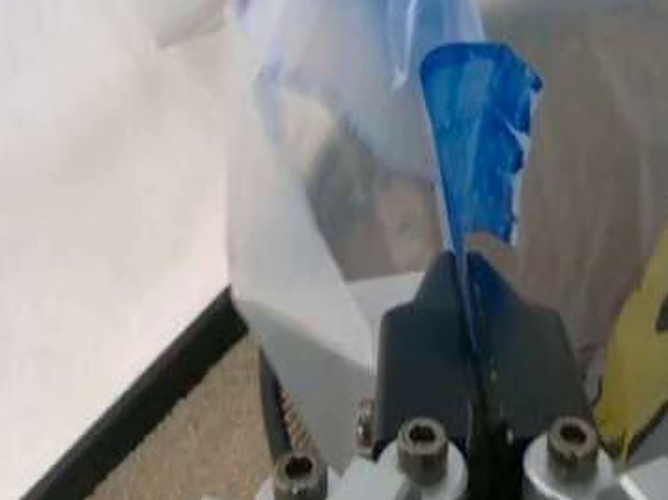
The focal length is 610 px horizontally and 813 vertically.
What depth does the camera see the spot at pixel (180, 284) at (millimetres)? Around 561mm.
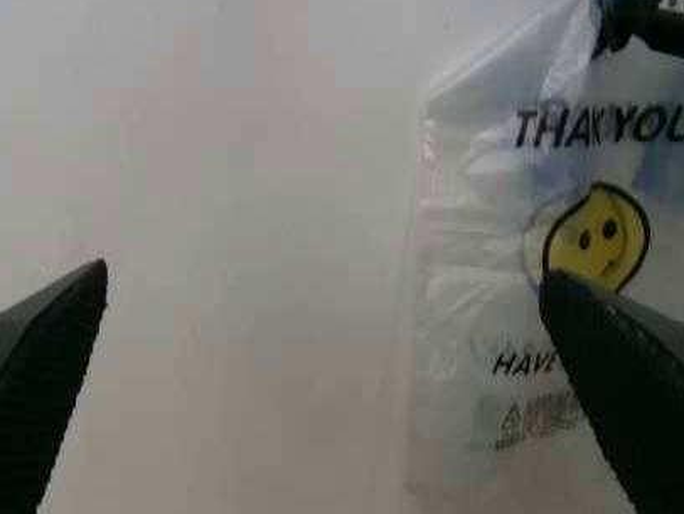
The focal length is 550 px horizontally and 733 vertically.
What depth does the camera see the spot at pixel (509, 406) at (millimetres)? Around 496mm.
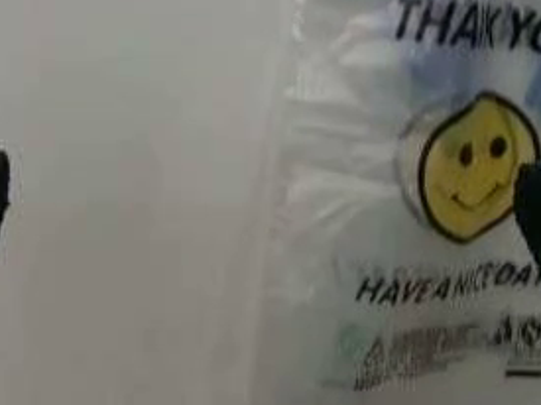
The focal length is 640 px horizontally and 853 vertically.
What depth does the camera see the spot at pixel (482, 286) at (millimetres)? Around 544mm.
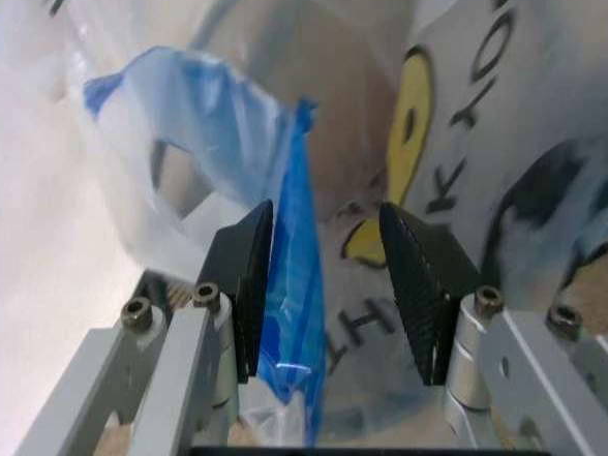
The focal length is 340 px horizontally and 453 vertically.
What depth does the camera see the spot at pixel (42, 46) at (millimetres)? Around 288mm.
